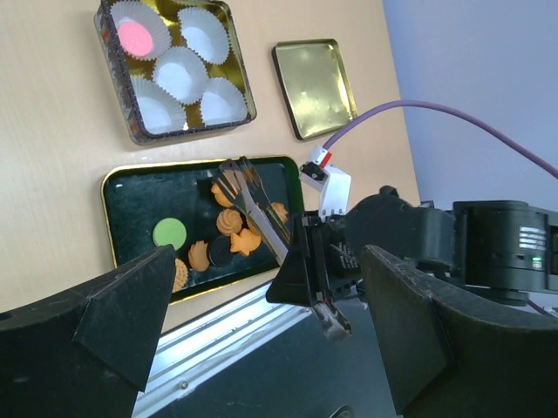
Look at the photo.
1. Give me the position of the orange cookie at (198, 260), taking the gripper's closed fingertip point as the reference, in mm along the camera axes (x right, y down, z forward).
-108, 48, 316
